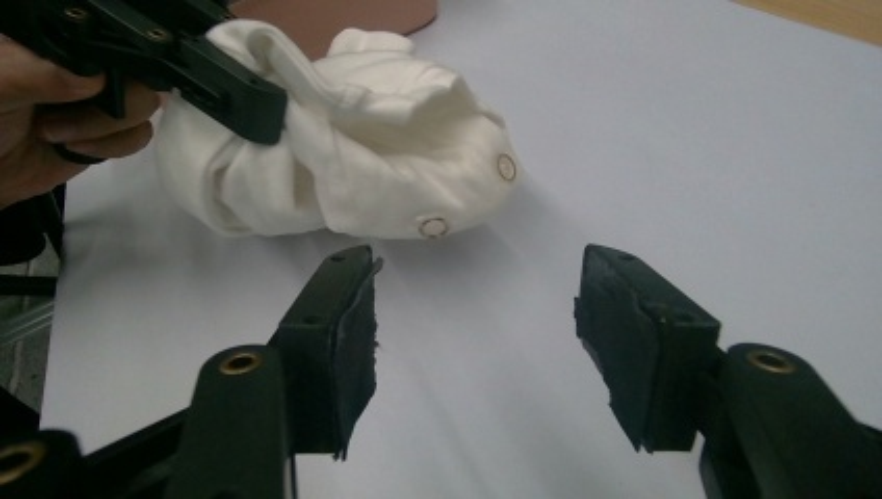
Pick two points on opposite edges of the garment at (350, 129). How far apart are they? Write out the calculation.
Physical span ≈ 14.1 cm
Opposite edges: (159, 125), (506, 134)
Span in the image = √((506 − 159)² + (134 − 125)²) = 347 px
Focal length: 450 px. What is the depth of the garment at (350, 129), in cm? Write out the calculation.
Depth = focal length × physical span ÷ span in the image = 450 × 14.1 ÷ 347 = 18.3 cm
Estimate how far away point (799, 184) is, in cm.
22.0
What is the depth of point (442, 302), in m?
0.216
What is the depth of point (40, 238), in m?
0.258
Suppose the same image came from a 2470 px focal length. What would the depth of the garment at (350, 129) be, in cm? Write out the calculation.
Depth = focal length × physical span ÷ span in the image = 2470 × 14.1 ÷ 347 = 100.4 cm
